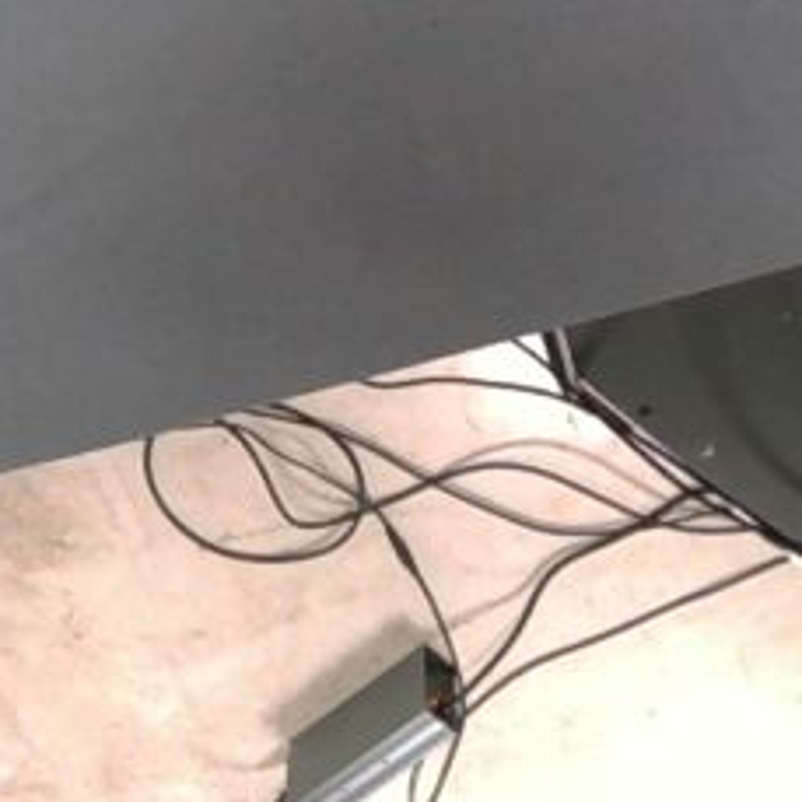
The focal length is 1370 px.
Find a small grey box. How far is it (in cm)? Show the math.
Location: (369, 733)
Edges: (341, 705), (392, 776)
Span in the image = √((392 − 341)² + (776 − 705)²) = 87 px
Physical span ≈ 10.4 cm
Depth = focal length × physical span ÷ span in the image = 1370 × 10.4 ÷ 87 = 163.8 cm
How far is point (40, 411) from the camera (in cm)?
32.7
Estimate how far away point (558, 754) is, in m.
1.712
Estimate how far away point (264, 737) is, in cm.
170.4
